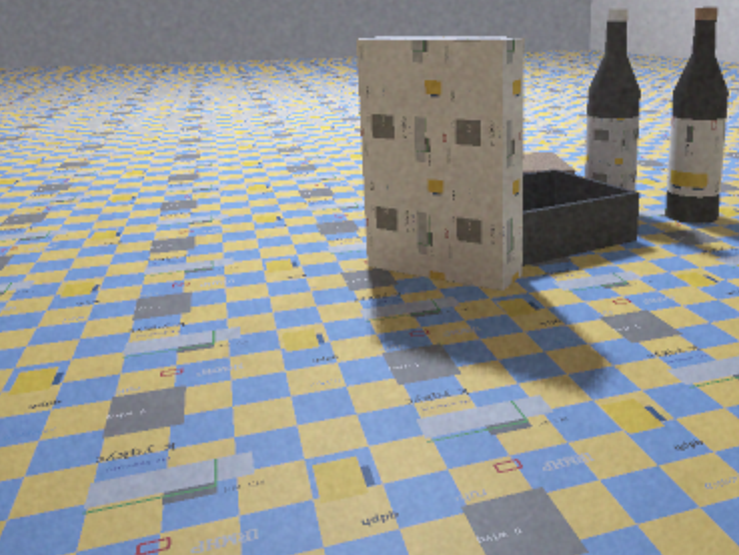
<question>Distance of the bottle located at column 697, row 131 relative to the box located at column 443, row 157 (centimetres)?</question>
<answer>41.3</answer>
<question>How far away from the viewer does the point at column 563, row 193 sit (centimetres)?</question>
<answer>103.1</answer>
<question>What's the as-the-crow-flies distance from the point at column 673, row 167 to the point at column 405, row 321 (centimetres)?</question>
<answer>51.2</answer>
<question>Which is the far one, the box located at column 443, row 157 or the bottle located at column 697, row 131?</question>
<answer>bottle</answer>
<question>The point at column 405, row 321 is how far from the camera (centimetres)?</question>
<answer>72.2</answer>
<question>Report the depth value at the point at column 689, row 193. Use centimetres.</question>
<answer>96.2</answer>
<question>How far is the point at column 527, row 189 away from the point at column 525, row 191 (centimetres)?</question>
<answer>0.4</answer>
